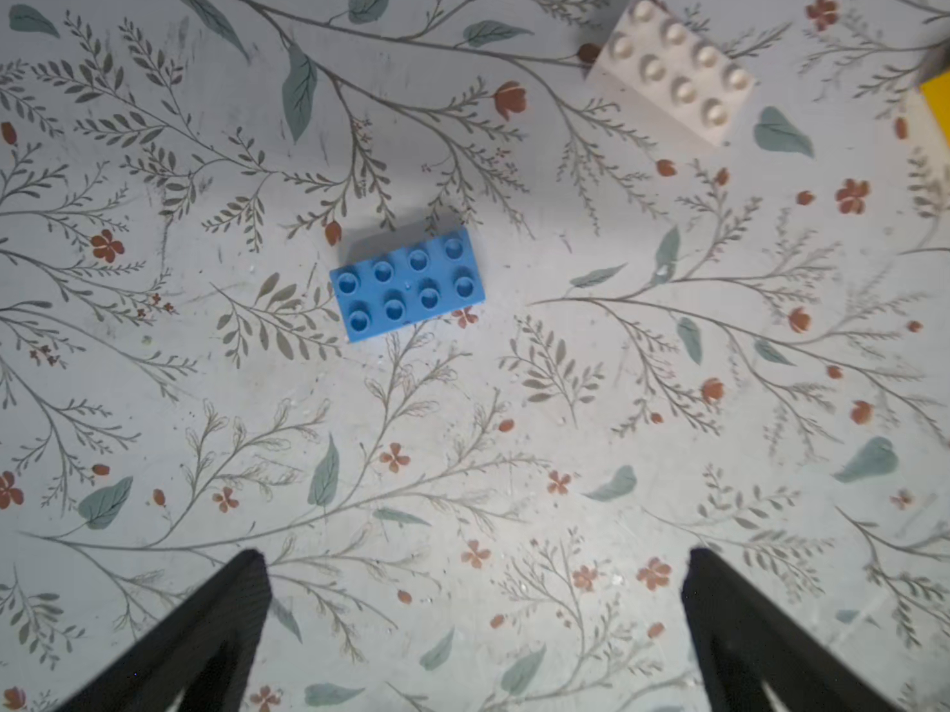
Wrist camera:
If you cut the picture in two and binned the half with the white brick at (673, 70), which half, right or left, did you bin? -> right
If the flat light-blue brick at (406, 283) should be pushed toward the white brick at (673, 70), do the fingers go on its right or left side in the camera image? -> left
